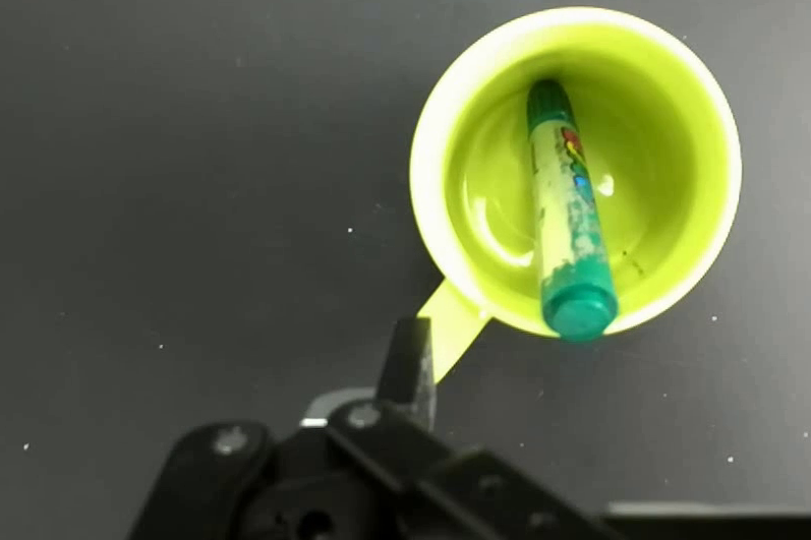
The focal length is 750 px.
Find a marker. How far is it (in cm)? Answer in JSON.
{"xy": [567, 194], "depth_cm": 21.0}
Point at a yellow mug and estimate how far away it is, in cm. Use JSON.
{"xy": [677, 154], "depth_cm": 22.6}
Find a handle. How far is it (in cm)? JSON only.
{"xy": [457, 322], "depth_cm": 21.0}
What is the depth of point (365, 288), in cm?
29.4
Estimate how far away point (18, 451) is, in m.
0.303
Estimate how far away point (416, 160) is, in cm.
19.3
